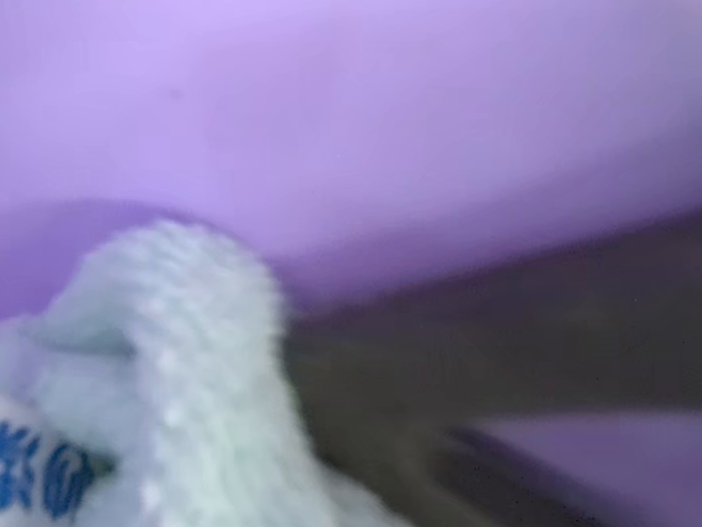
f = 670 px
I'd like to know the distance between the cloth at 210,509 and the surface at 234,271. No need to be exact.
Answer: approximately 21 mm
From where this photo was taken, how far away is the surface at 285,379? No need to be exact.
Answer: approximately 70 mm
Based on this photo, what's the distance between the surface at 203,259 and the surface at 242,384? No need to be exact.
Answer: approximately 13 mm
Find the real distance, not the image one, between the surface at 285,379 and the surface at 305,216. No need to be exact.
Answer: approximately 16 mm
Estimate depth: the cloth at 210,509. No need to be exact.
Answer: approximately 64 mm
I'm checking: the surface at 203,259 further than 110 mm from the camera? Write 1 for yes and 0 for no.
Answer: 0
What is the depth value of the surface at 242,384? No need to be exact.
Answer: approximately 68 mm
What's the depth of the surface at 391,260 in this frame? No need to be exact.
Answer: approximately 69 mm
